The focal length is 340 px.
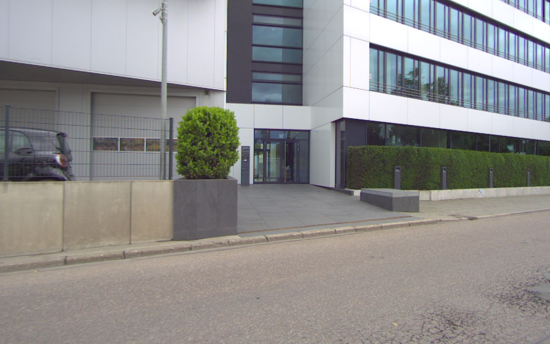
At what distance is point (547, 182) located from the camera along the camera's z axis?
2136cm

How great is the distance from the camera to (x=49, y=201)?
5280mm

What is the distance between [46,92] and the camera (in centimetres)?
1307

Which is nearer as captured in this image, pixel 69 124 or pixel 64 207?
pixel 64 207

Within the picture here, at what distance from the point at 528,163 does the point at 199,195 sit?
825 inches

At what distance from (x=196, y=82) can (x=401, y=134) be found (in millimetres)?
38311

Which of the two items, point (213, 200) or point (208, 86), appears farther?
point (208, 86)

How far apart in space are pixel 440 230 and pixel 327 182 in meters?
8.90

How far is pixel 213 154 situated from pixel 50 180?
2.76 metres

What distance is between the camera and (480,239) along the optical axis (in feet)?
23.4

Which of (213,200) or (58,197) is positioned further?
(213,200)

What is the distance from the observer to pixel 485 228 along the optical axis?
27.4 ft

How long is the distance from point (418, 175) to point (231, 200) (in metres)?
10.9

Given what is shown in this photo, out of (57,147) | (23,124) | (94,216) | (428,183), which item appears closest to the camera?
(94,216)

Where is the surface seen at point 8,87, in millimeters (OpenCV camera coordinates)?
(-10106, -3092, 12803)

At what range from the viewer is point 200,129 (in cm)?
659

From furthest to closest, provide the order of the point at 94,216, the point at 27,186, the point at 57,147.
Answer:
the point at 57,147, the point at 94,216, the point at 27,186

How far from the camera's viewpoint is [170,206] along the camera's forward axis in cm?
622

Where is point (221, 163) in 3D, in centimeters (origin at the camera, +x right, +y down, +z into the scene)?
(-106, -16, 682)

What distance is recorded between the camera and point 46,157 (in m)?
6.09

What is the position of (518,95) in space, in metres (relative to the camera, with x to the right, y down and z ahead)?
(17.23, -5.17, 23.91)

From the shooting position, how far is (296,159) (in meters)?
20.3

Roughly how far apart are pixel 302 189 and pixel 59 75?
10678 mm
